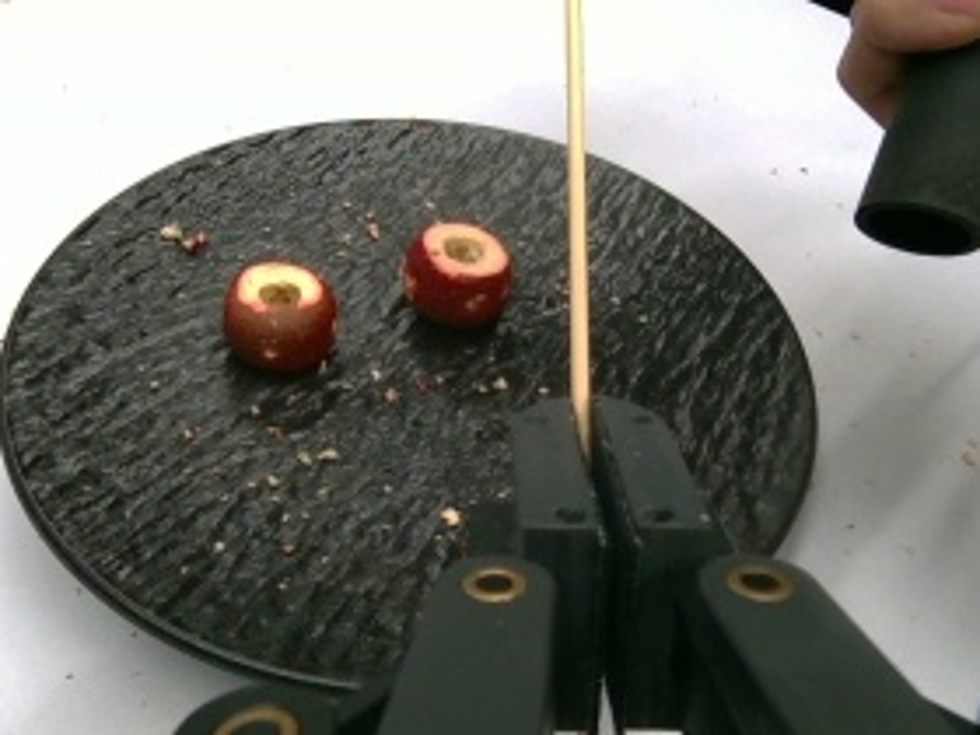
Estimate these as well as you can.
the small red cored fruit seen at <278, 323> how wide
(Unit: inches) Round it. 1 inch
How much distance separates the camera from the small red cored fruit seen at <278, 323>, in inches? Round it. 8 inches
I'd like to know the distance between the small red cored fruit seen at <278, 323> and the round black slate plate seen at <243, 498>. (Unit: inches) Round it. 2 inches
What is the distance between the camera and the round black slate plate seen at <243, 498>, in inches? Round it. 7 inches
